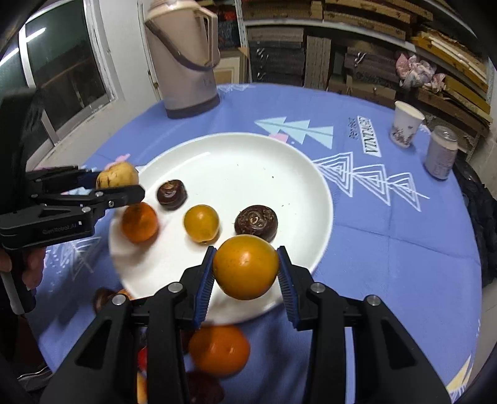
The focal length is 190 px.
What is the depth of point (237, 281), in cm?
9.5
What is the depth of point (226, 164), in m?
0.28
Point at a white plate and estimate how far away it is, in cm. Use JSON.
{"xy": [230, 173], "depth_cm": 26.5}
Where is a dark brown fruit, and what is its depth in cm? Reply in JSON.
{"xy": [257, 220], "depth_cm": 18.3}
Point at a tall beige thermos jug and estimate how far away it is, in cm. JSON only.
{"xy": [185, 52], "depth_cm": 31.4}
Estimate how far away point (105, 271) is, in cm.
18.9
